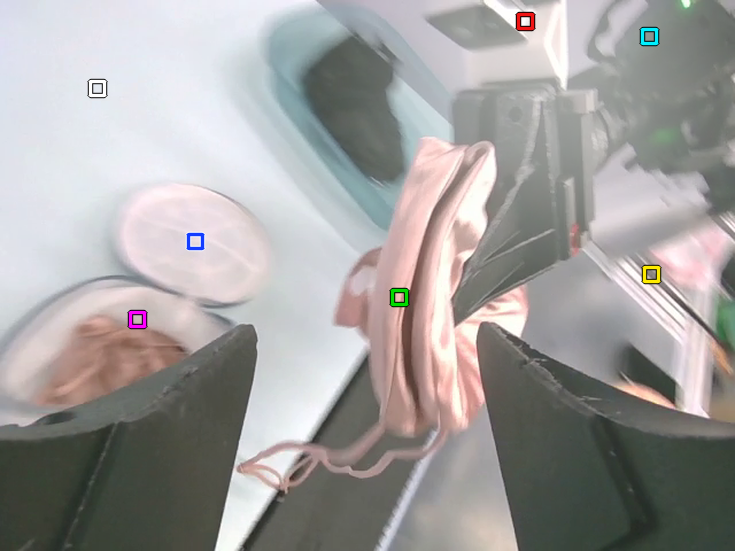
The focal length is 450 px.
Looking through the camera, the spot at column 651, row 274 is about 36 inches away.
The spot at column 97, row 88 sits 21 inches from the camera.
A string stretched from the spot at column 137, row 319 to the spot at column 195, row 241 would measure 4 inches.
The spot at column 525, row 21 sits 9 inches from the camera.
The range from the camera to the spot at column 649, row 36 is 9 inches.
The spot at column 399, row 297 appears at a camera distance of 7 inches.
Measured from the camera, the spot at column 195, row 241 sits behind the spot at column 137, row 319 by 3 inches.
